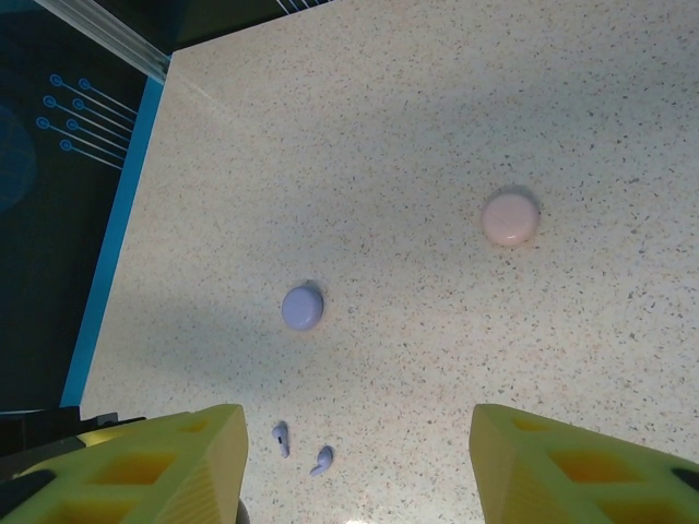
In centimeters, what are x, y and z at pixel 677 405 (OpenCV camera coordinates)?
(23.6, 10.1, 30.5)

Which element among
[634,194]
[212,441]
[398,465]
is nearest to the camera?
[212,441]

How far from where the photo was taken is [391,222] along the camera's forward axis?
45.9cm

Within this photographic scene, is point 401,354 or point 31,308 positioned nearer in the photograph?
point 401,354

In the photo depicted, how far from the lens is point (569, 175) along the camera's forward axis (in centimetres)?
37.9

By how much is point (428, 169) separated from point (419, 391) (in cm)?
22.6

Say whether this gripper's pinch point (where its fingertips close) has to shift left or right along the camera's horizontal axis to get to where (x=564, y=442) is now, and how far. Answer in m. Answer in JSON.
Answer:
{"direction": "right", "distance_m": 0.034}

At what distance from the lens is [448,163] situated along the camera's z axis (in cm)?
44.2

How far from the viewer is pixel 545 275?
0.370 meters

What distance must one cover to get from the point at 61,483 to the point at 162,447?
0.014m

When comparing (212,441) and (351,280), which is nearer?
(212,441)

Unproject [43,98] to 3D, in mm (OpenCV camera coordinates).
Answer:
(-485, -264, 666)

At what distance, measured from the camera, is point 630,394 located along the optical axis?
1.051 ft

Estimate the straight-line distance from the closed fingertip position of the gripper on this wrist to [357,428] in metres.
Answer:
0.354

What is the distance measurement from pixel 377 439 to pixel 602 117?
36.1cm

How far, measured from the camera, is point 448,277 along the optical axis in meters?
0.413

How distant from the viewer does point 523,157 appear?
404 mm

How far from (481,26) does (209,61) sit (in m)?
0.454

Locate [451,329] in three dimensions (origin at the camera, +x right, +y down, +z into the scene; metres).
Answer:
(0.094, 0.059, 0.400)

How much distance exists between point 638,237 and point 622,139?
89 millimetres

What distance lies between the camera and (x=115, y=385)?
0.629 meters

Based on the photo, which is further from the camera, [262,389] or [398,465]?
[262,389]

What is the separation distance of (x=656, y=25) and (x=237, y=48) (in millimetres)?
555

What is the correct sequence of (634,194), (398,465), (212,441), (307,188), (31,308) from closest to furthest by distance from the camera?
(212,441) < (634,194) < (398,465) < (307,188) < (31,308)

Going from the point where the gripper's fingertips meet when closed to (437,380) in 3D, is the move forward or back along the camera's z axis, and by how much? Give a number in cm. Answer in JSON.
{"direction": "forward", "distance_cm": 30.3}

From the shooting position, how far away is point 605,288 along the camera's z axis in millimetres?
345

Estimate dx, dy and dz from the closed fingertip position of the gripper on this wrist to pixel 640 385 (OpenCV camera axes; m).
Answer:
(0.217, 0.055, 0.226)
